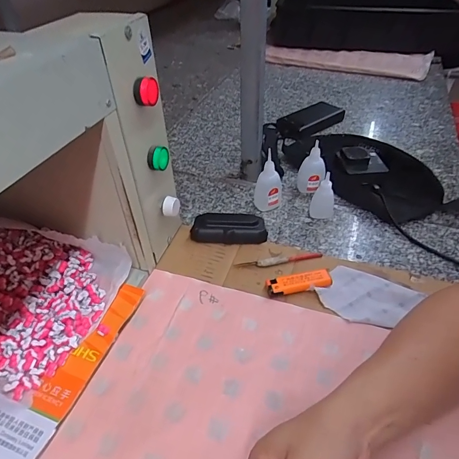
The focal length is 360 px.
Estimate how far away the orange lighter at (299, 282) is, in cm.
45.1
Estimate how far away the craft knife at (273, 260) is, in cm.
48.6
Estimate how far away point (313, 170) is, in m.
0.588
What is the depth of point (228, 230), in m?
0.508
